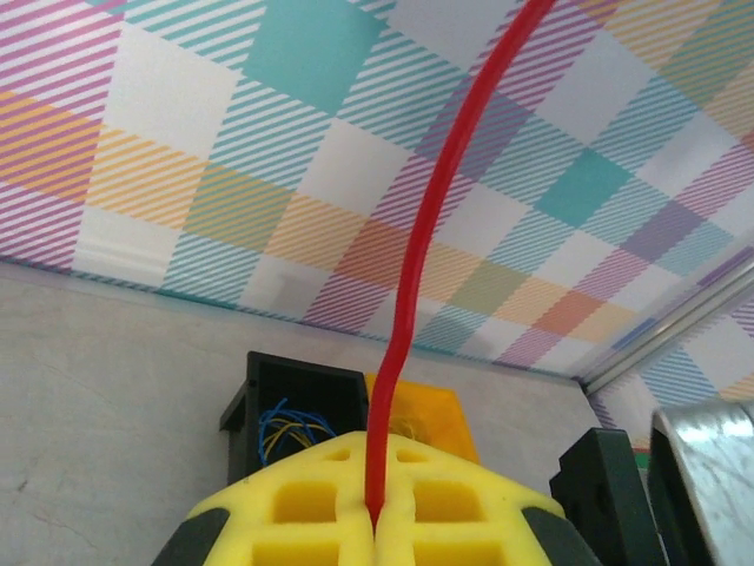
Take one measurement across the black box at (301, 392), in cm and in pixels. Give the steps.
Actual size ≈ 13.4 cm
Edge pixels: (220, 425), (355, 371)
Apparent size = √((355 - 220)² + (425 - 371)²) = 145 px
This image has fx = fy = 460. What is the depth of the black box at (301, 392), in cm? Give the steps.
Distance from the camera = focal length × actual size / apparent size = 460 × 13.4 / 145 = 42.5 cm
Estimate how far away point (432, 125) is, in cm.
44.3
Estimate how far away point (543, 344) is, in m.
0.772
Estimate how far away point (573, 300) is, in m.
0.698
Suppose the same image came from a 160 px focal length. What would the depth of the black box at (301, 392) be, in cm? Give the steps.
Distance from the camera = focal length × actual size / apparent size = 160 × 13.4 / 145 = 14.8 cm
